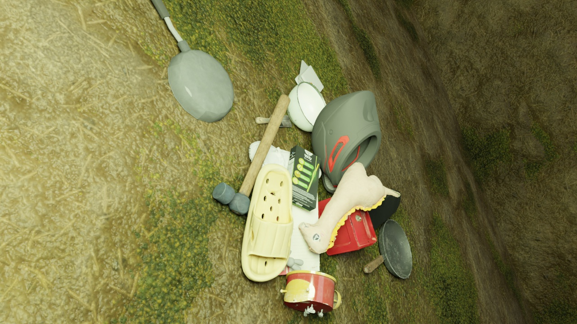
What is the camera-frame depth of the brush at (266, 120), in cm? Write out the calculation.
Opposite edges: (255, 121), (291, 121)
Physical size parallel to the image plane: about 9.9 cm
Size in pixels = 291 - 255 = 36 px
Focal length: about 410 px
Depth = focal length * physical size / size in pixels = 410 * 9.9 / 36 = 112.8 cm
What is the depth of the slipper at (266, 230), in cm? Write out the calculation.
Opposite edges: (277, 164), (261, 282)
Physical size parallel to the image plane: about 25.6 cm
Size in pixels = sqrt((277 - 261)^2 + (282 - 164)^2) = 119 px
Depth = focal length * physical size / size in pixels = 410 * 25.6 / 119 = 88.2 cm
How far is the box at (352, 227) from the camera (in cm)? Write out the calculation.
Opposite edges: (330, 197), (342, 253)
Physical size parallel to the image plane: about 15.7 cm
Size in pixels = sqrt((342 - 330)^2 + (253 - 197)^2) = 57 px
Depth = focal length * physical size / size in pixels = 410 * 15.7 / 57 = 112.9 cm
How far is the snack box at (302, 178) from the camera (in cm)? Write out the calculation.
Opposite edges: (304, 148), (304, 209)
Physical size parallel to the image plane: about 14.9 cm
Size in pixels = 209 - 148 = 61 px
Depth = focal length * physical size / size in pixels = 410 * 14.9 / 61 = 100.1 cm
